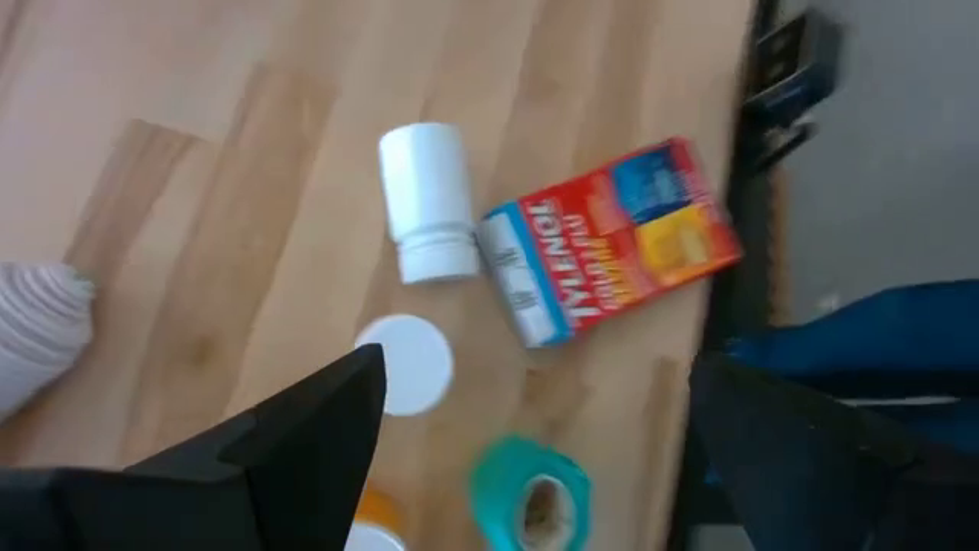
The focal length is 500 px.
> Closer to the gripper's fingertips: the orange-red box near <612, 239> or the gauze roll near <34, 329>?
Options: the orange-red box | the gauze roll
the orange-red box
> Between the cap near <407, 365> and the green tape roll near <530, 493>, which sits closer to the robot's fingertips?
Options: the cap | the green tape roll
the cap
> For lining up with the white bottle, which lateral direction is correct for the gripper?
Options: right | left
left
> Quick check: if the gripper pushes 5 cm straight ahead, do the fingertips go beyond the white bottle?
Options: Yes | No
No
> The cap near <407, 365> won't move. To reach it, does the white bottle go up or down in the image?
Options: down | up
down
